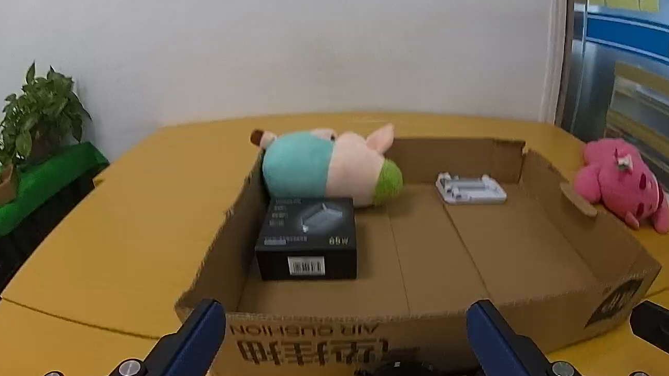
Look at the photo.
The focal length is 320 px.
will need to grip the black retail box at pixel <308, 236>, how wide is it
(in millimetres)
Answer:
The real width of the black retail box at pixel <308, 236> is roughly 98 millimetres.
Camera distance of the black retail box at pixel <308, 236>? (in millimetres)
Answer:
The black retail box at pixel <308, 236> has a depth from the camera of 316 millimetres.
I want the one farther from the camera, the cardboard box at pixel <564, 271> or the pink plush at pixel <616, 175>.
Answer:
Of the cardboard box at pixel <564, 271> and the pink plush at pixel <616, 175>, the more distant from the viewpoint is the pink plush.
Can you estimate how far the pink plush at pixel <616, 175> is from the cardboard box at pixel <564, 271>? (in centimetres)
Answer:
Straight-line distance, the cardboard box at pixel <564, 271> to the pink plush at pixel <616, 175>: 25.7 centimetres.
